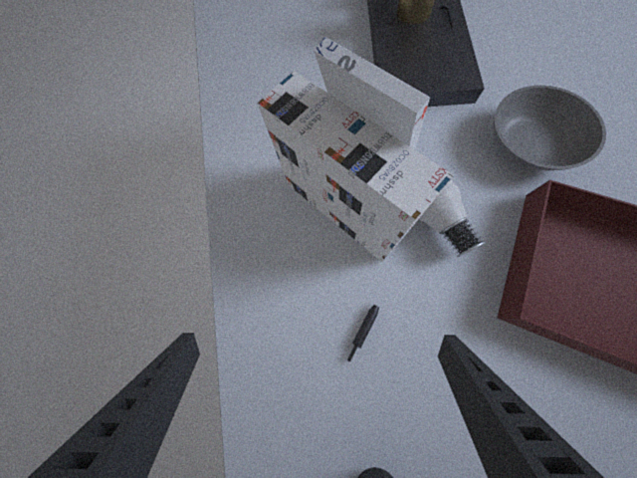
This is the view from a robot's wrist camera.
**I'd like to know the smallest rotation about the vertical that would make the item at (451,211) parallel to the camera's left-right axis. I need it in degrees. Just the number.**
63

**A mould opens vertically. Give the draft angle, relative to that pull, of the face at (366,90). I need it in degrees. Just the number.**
14

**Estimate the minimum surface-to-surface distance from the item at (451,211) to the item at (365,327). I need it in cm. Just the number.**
7.9

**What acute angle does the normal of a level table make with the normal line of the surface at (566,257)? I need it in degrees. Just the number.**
0

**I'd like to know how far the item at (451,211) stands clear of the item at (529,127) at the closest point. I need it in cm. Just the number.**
6.4

